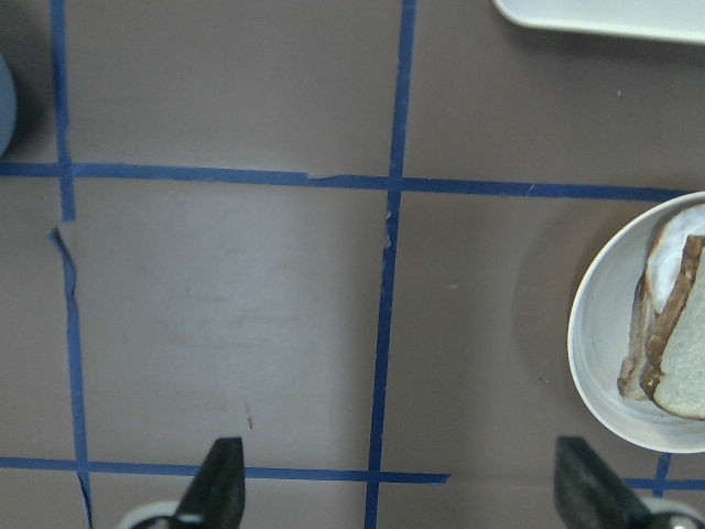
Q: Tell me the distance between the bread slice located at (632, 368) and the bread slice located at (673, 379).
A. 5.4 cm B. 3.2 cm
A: B
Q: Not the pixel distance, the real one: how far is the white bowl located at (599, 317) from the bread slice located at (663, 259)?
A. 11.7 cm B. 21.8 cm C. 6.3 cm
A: C
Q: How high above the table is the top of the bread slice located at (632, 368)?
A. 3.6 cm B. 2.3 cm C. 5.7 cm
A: B
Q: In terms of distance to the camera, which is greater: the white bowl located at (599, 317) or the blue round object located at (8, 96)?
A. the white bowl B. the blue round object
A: A
